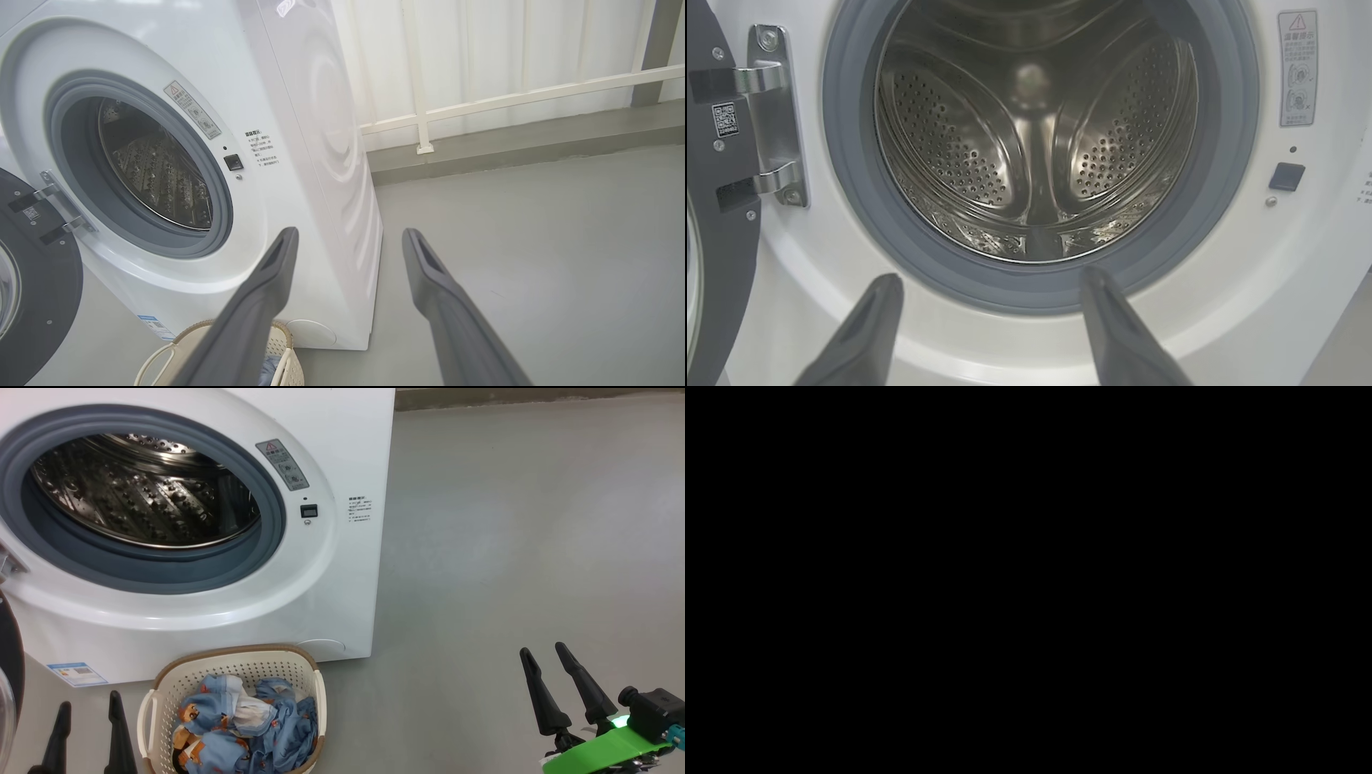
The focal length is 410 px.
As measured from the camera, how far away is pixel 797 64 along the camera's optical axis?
31.1 cm

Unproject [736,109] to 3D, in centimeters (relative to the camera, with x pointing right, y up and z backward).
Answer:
(-19.6, 5.7, -27.1)

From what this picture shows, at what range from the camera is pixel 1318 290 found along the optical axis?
37.0 centimetres

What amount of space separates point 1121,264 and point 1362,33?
0.241 metres

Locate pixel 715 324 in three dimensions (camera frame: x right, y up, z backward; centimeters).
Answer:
(-22.7, -9.4, -27.5)

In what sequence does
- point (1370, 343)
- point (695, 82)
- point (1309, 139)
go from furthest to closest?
point (1370, 343) → point (1309, 139) → point (695, 82)

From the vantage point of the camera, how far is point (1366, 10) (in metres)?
0.294

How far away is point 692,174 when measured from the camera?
24.5cm

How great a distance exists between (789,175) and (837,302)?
13.0cm

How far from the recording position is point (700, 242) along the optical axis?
25.5cm

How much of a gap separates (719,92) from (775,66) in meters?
0.050

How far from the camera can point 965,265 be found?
0.414m

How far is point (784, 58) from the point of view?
30.4 centimetres

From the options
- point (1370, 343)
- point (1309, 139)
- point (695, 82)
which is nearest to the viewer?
point (695, 82)

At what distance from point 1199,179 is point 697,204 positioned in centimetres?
37.1

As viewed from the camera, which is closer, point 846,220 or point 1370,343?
point 846,220

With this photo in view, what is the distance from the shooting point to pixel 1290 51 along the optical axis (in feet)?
1.039

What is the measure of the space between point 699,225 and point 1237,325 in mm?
438

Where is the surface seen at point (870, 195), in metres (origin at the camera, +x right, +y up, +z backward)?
(-0.137, -0.002, -0.350)

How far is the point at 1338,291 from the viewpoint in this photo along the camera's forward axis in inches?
14.61

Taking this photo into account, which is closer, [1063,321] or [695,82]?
[695,82]

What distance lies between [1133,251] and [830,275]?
0.287 meters

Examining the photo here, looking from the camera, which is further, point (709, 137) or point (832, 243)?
point (832, 243)
